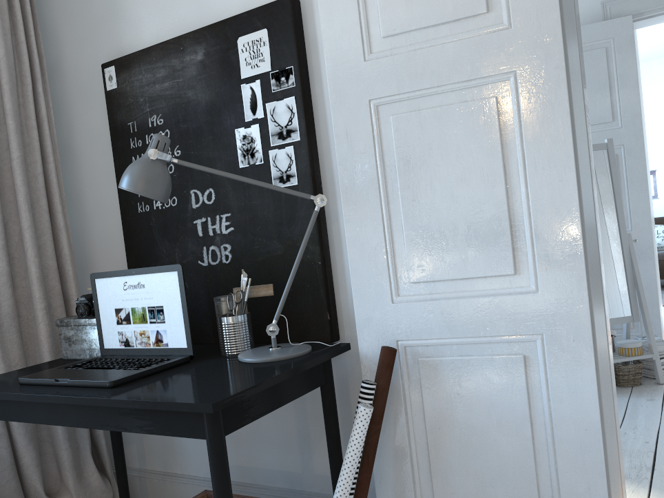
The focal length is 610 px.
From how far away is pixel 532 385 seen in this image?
1.69m

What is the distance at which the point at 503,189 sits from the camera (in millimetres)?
1680

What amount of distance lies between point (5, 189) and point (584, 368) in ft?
7.37

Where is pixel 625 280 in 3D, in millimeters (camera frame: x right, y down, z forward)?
(1796, 194, 3722)

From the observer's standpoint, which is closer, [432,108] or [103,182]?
[432,108]

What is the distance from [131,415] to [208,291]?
769mm

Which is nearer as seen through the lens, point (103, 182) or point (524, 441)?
point (524, 441)

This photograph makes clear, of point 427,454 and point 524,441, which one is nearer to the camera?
point 524,441

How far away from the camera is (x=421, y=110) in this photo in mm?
1749

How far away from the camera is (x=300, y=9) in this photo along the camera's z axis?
2.08 meters

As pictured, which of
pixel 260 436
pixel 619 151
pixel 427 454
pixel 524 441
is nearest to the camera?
pixel 524 441

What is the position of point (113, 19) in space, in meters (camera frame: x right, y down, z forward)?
(-0.90, -0.94, 2.54)

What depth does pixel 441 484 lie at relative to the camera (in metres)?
1.80

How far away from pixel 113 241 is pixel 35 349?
0.54 metres

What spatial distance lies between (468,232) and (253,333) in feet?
2.99

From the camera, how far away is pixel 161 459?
8.58 ft

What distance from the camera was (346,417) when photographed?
6.96ft

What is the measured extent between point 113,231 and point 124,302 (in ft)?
2.17

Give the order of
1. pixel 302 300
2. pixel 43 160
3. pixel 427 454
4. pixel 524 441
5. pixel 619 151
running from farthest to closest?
pixel 619 151, pixel 43 160, pixel 302 300, pixel 427 454, pixel 524 441

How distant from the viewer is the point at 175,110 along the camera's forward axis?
2.33m

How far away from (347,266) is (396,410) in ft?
1.67

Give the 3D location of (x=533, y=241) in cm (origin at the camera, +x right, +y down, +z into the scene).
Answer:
(55, -2, 166)

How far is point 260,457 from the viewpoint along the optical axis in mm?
2334
